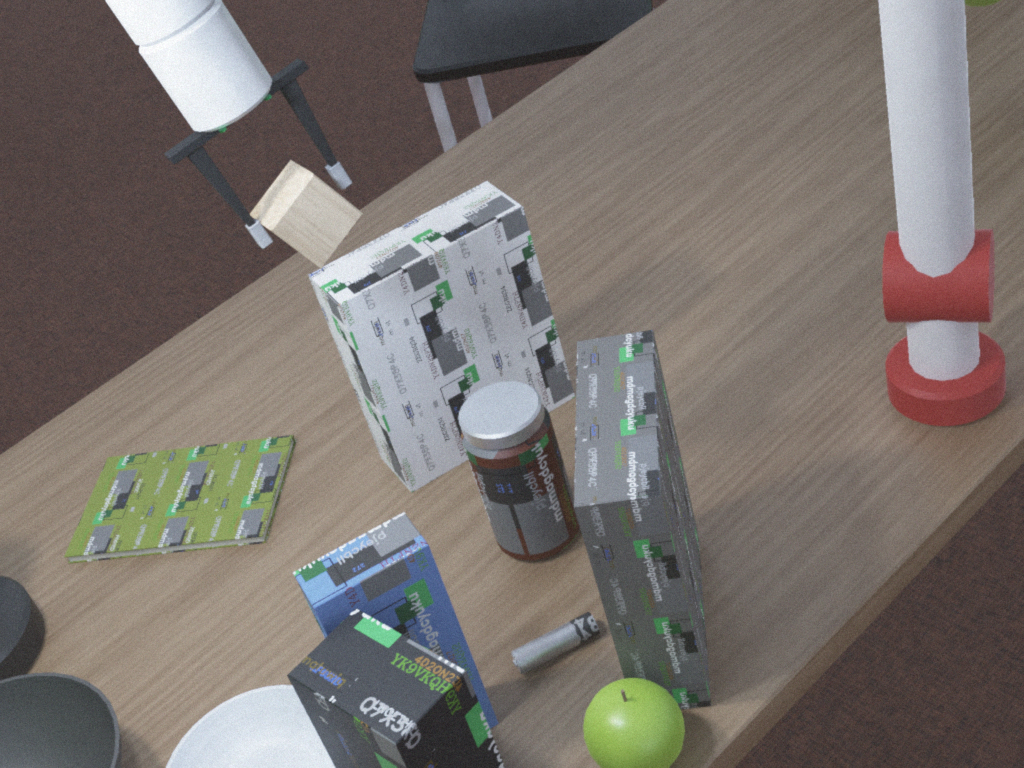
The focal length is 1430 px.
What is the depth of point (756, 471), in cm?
114.8
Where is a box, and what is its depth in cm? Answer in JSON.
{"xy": [639, 516], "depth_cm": 86.9}
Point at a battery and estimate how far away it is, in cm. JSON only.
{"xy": [555, 642], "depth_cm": 103.9}
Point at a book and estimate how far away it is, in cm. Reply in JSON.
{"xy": [183, 500], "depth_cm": 127.6}
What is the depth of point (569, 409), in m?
1.261
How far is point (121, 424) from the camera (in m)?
1.403
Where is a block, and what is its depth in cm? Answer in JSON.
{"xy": [306, 213], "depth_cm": 90.9}
